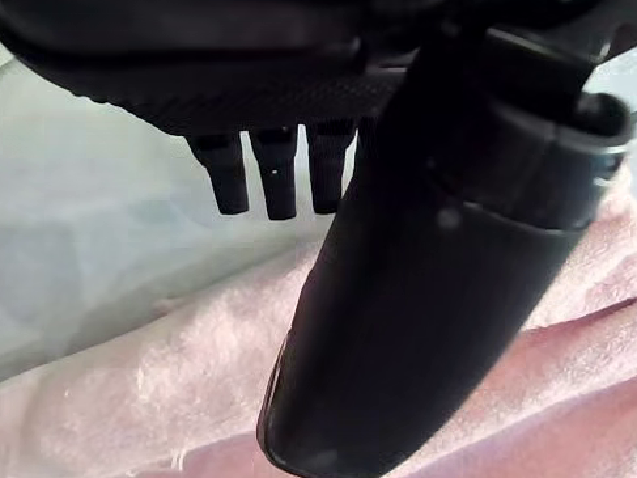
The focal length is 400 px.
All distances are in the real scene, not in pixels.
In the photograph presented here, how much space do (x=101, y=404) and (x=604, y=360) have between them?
0.792 feet

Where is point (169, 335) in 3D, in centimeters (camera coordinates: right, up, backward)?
(-7.6, -4.9, -19.9)

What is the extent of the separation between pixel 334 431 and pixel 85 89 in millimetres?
69

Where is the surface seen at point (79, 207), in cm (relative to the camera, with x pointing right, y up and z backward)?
(-16.2, 2.1, -26.5)

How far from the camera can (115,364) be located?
197mm

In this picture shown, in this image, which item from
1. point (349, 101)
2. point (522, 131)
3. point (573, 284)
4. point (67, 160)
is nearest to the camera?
point (522, 131)

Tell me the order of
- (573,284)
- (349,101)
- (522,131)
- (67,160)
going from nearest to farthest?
(522,131) < (349,101) < (573,284) < (67,160)

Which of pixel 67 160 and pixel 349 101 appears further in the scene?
pixel 67 160

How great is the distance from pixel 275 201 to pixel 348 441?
4.53 inches

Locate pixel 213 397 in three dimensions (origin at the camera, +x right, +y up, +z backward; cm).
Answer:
(-5.2, -7.9, -19.6)

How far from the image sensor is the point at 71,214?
266mm

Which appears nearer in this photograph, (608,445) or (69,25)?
(69,25)

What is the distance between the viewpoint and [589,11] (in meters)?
0.044

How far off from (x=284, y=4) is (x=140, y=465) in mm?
233

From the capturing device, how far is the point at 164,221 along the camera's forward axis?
0.864 feet

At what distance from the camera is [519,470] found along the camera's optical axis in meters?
0.198

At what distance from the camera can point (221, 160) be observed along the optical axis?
0.136 metres

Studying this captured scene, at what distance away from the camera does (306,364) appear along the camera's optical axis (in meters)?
0.066

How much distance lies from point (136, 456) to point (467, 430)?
0.165 meters

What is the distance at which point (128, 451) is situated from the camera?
197mm

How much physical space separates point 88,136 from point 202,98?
0.775 feet

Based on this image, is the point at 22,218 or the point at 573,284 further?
the point at 22,218

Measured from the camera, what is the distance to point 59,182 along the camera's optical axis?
263 mm
